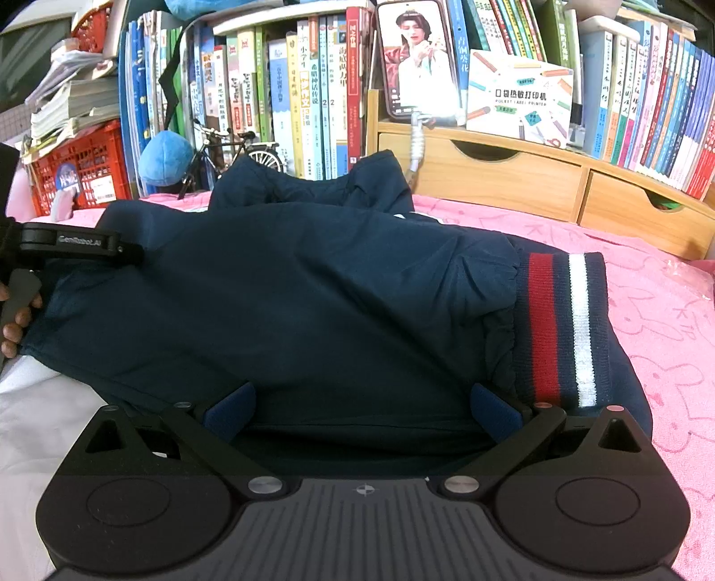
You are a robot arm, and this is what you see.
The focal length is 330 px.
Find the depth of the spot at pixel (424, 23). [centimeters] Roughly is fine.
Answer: That's 27 centimeters.
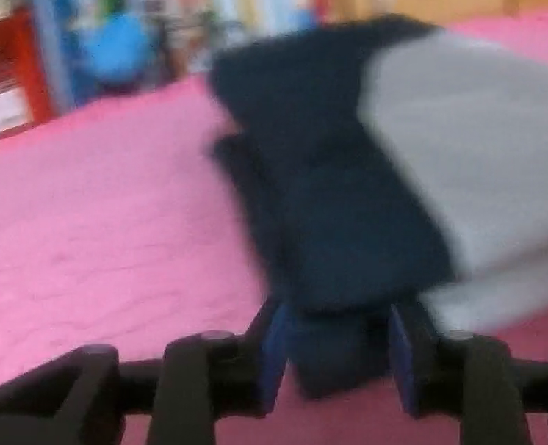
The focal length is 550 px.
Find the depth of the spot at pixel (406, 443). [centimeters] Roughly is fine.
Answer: That's 16 centimeters.
